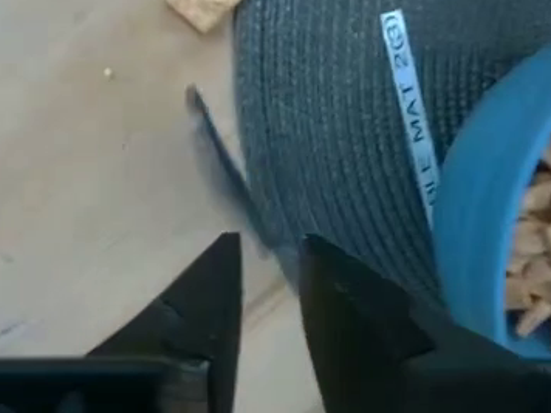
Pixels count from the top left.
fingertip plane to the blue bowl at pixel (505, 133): 3.2 cm
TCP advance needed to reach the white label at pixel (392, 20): 9.3 cm
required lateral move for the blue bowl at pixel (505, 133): right
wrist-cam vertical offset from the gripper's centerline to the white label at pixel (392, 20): 4.3 cm up
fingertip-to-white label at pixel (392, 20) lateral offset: 5.0 cm to the right
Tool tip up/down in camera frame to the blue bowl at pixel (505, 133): up
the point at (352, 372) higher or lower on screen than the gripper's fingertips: lower
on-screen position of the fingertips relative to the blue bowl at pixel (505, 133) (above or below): below
